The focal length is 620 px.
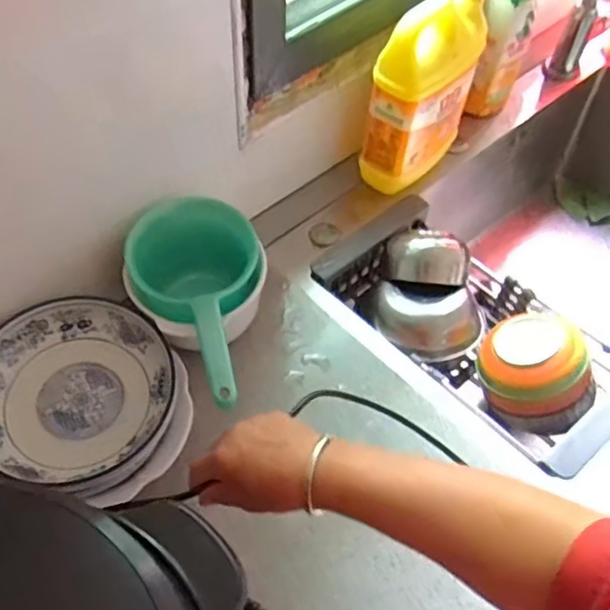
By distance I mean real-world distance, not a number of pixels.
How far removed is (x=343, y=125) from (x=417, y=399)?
395 millimetres

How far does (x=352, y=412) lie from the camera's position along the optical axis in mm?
648

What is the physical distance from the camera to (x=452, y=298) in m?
0.76

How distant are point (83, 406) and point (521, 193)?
812mm

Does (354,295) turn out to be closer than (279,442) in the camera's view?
No

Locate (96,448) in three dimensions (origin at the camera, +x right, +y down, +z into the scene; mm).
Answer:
(-199, 137, 563)

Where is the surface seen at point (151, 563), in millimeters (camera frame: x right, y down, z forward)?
(-85, 144, 324)

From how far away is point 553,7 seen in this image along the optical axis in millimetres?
1075

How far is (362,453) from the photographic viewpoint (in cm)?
42.4

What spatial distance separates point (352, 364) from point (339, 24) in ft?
1.44

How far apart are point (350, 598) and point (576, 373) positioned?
35.3 centimetres

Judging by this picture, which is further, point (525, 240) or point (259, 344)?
point (525, 240)

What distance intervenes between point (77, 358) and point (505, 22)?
2.187 feet

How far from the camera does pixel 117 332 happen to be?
628 mm

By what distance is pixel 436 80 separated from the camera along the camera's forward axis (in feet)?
2.41

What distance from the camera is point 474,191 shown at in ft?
3.20

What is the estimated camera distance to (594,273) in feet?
3.66

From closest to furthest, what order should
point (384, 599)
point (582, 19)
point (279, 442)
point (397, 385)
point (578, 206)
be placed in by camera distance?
point (279, 442) < point (384, 599) < point (397, 385) < point (582, 19) < point (578, 206)

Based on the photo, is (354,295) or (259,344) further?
(354,295)

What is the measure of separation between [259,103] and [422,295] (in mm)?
292

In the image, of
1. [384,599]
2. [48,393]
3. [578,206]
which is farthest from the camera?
[578,206]

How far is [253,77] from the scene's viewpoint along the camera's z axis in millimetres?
674

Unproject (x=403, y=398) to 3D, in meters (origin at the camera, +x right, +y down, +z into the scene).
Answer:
(0.103, 0.101, 0.656)
